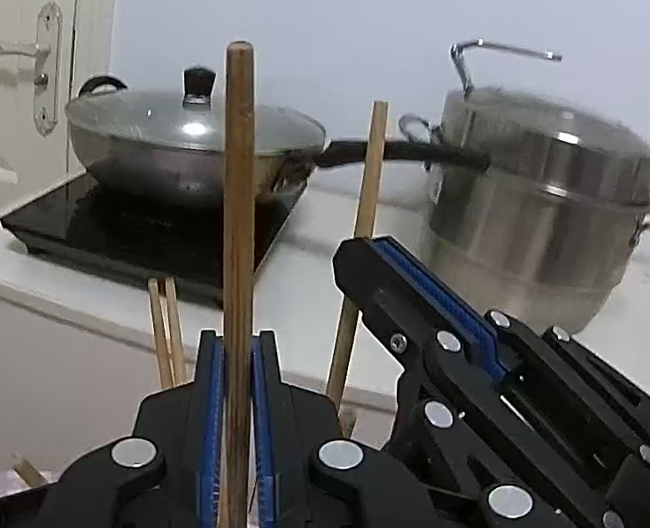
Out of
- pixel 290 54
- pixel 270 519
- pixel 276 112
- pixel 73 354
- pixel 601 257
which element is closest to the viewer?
pixel 270 519

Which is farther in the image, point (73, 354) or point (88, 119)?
point (88, 119)

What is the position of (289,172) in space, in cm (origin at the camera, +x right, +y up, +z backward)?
(-3.7, 9.5, -56.4)

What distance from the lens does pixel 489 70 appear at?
78.2 cm

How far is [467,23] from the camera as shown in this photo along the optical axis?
2.488 feet

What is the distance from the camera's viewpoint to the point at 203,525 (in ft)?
0.230

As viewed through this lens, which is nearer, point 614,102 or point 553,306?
point 553,306

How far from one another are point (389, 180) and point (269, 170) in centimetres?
37.3

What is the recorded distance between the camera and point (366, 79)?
0.814m

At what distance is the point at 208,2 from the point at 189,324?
0.566 metres

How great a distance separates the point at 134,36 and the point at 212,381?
34.89 inches

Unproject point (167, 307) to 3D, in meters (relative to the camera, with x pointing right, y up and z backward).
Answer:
(-0.076, -0.022, -0.260)

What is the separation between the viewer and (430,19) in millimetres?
762

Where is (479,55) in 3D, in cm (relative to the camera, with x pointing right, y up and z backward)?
(24.5, 31.0, -77.4)

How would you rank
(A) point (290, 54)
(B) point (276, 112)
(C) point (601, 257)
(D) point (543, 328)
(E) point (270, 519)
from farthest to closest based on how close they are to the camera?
(A) point (290, 54) > (B) point (276, 112) > (D) point (543, 328) > (C) point (601, 257) > (E) point (270, 519)

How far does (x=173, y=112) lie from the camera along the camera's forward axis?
0.593 meters

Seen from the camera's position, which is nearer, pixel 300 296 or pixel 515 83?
pixel 300 296

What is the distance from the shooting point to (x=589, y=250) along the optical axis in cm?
52.3

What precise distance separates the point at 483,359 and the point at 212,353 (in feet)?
0.249

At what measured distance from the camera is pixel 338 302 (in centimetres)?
58.0

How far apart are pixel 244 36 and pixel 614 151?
583mm

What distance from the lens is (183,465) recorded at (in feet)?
0.257

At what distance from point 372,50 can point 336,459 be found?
800 millimetres
